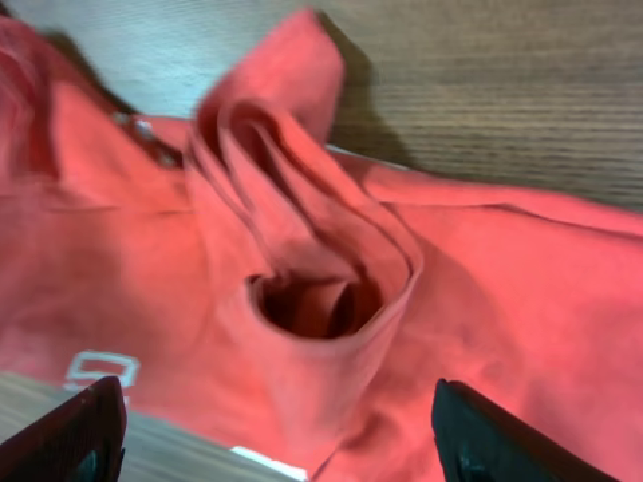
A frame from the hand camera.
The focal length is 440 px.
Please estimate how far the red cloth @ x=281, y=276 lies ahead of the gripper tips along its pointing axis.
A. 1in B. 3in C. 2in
B
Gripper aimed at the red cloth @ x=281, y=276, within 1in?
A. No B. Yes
B
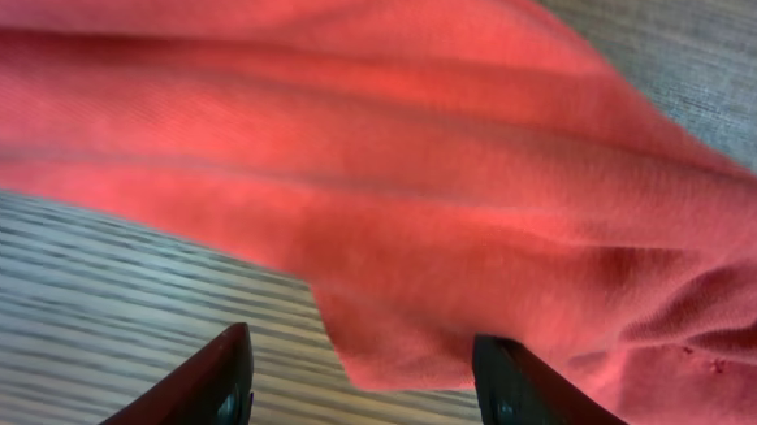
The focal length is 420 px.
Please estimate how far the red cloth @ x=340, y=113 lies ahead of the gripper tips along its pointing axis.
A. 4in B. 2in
B
